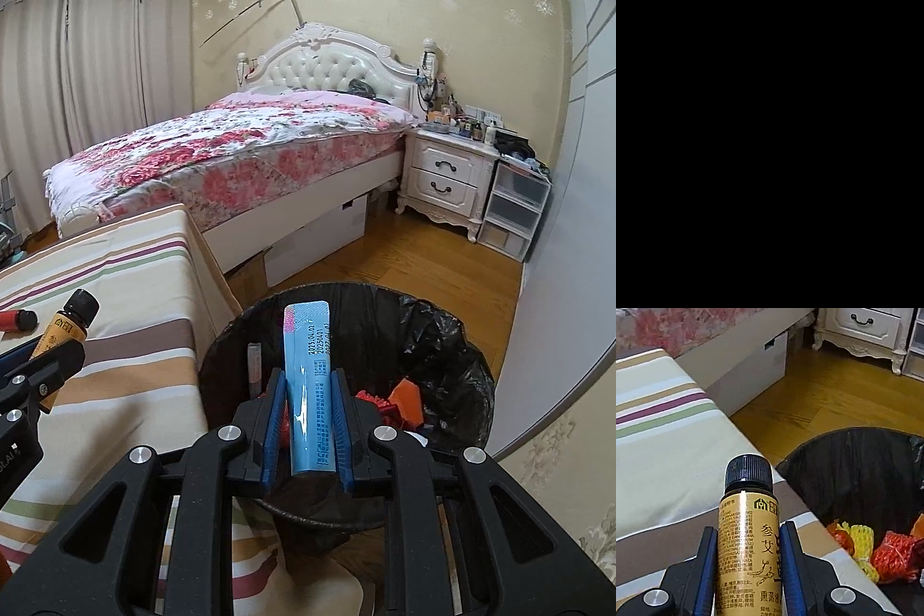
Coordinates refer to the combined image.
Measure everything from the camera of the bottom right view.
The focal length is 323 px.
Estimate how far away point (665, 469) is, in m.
0.222
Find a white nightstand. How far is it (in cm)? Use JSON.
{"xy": [869, 309], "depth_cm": 148.6}
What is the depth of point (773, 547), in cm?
10.7
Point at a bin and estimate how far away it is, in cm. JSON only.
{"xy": [854, 466], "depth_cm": 36.7}
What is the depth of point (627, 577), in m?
0.162
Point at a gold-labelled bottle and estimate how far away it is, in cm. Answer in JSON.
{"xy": [748, 566], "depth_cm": 10.0}
